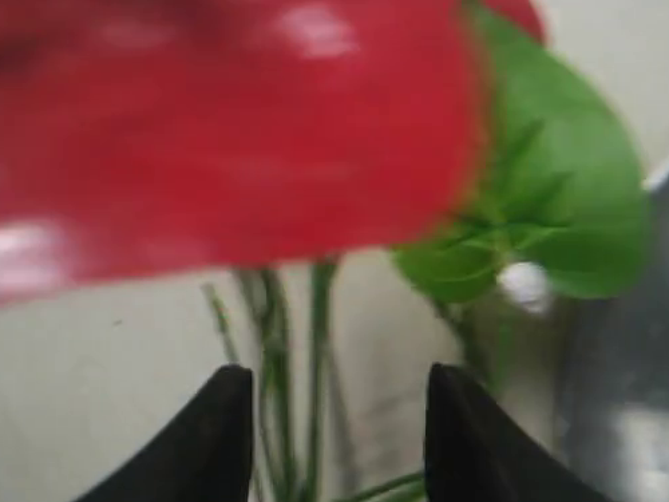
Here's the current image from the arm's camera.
1. Find the depth of the surface at 80,325. (in cm)
It's 27.1 cm away.
2. Quick one: depth of the surface at 459,324? (in cm)
The surface at 459,324 sits about 23.2 cm away.
3. What's the depth to the surface at 513,265? (in cm)
About 18.3 cm from the camera.
